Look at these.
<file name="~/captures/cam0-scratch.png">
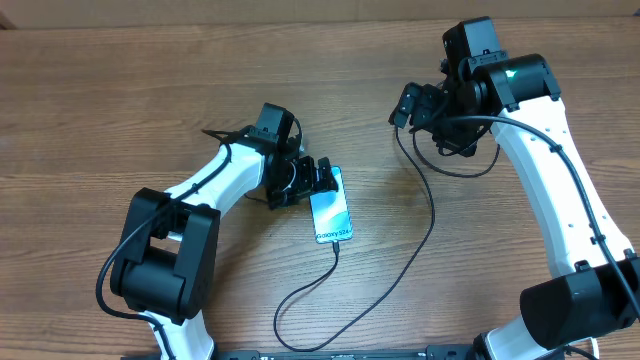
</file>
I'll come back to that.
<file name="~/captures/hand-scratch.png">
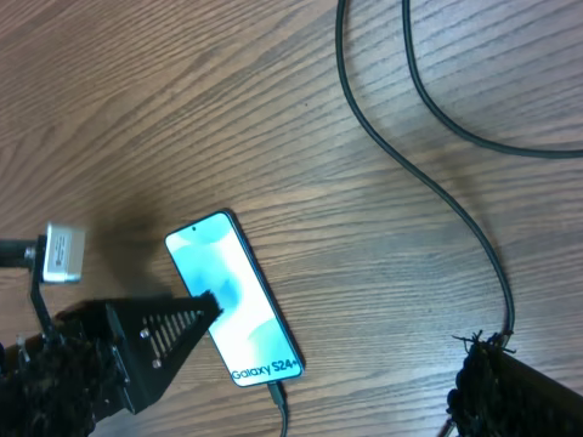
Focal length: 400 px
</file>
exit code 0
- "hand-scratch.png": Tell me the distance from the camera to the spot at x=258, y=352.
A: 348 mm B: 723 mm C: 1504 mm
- A
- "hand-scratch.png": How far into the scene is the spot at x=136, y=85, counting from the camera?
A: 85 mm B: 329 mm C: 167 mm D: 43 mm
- B
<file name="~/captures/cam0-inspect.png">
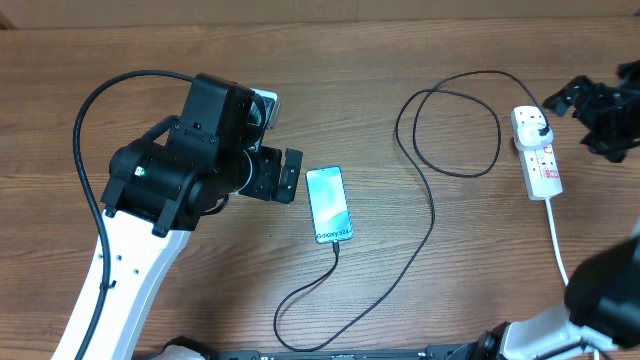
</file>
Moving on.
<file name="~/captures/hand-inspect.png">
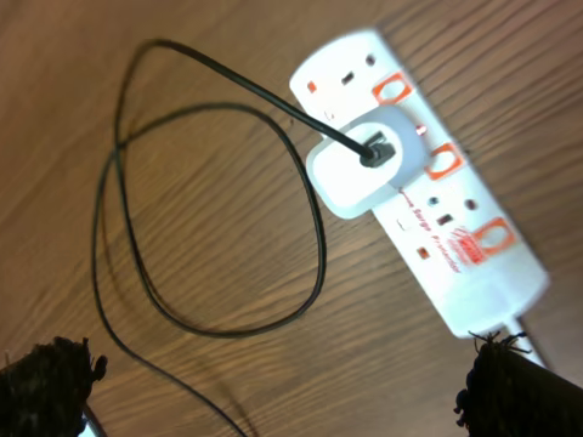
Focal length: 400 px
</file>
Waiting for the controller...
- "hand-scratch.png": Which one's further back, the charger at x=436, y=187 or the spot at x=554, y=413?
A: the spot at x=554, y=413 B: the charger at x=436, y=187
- B
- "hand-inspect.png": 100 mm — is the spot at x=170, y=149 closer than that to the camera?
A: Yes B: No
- B
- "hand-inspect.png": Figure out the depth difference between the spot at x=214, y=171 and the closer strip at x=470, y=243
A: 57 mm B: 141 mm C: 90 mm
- C
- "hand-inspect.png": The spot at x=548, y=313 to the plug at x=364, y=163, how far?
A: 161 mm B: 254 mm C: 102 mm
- A
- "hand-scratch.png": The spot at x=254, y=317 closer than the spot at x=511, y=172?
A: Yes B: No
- B
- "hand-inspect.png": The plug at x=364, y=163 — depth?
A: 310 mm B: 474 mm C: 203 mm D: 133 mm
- C
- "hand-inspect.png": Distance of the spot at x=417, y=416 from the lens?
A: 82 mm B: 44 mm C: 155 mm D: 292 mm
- D
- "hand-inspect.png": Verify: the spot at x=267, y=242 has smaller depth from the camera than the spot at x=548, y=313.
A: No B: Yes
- A
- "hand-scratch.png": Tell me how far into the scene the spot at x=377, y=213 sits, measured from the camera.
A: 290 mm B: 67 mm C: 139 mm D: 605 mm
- A
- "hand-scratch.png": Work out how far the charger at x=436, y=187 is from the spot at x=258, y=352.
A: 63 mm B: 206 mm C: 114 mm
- B
